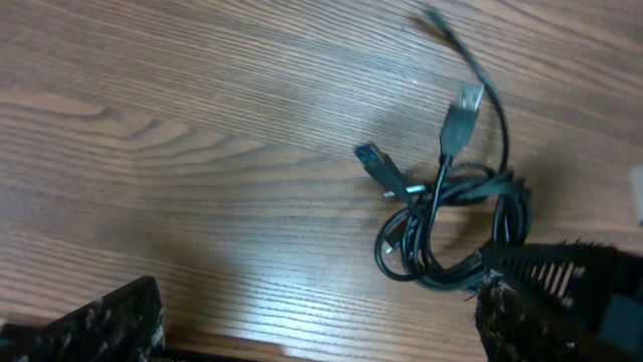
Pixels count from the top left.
**From where this photo was taken, how far away is the silvery flat plug at (464, 106)? Measure in centimeters. Leave out the unit.**
28.3

**So how far away from us is the small plug at (433, 18) in this picture? Measure in centimeters. Leave out the unit.**
27.0

**Work out how far the coil at (453, 231) is from the camera's viewpoint. Measure in centimeters. Leave out the unit.**
30.3

**If I'm looking through this camera, how far away is the spot at pixel (623, 232)? Measure in centimeters. Leave out the unit.**
31.5

